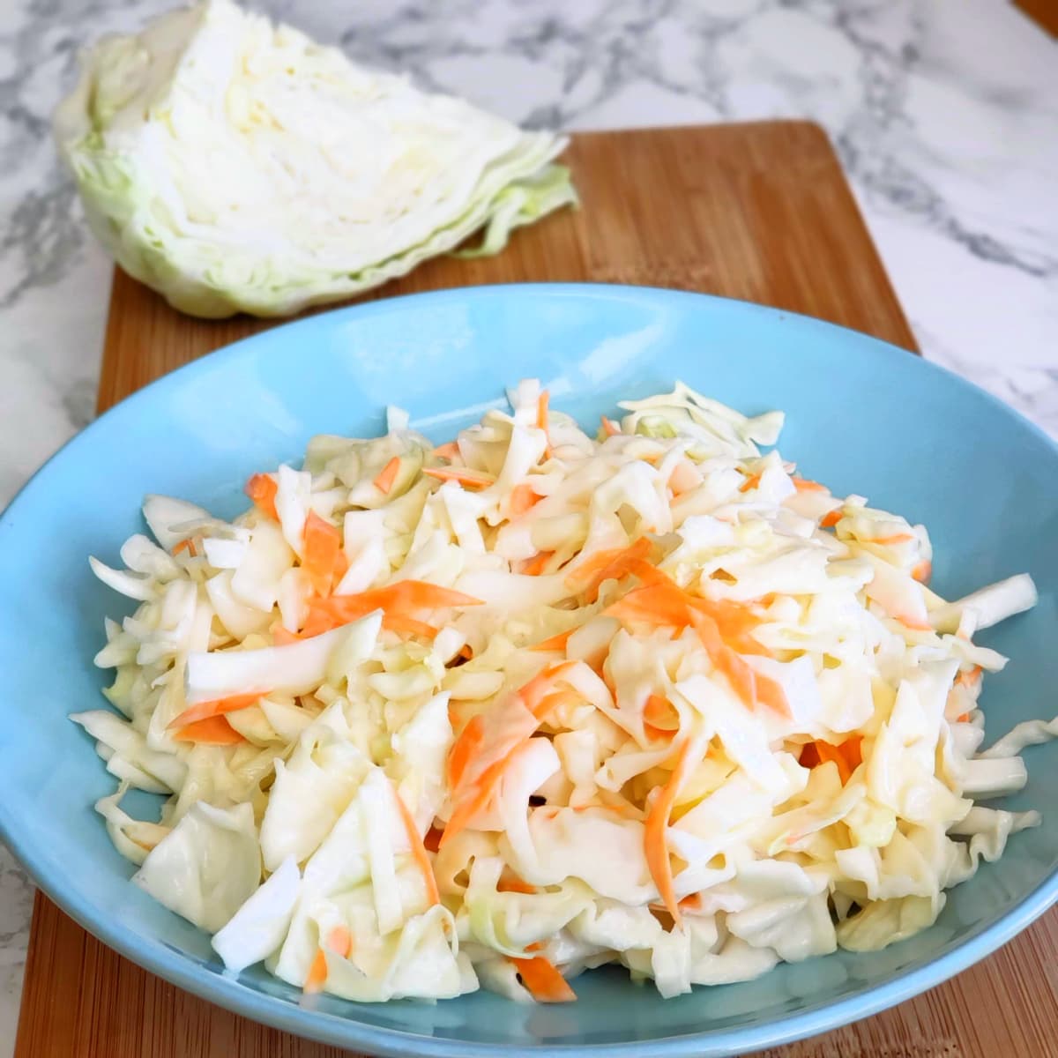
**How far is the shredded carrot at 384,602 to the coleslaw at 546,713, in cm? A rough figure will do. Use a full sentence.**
Going straight from the shredded carrot at 384,602 to the coleslaw at 546,713 covers 5 centimeters.

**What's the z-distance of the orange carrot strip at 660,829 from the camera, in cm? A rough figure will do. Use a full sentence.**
Measured from the camera, the orange carrot strip at 660,829 is 36 centimeters away.

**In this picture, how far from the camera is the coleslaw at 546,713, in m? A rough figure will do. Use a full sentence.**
Looking through the camera, the coleslaw at 546,713 is about 0.38 meters away.

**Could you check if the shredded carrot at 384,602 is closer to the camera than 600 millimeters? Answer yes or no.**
Yes

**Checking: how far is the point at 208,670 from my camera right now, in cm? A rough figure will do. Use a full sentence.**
The range from the camera to the point at 208,670 is 39 centimeters.

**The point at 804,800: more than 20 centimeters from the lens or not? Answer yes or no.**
Yes

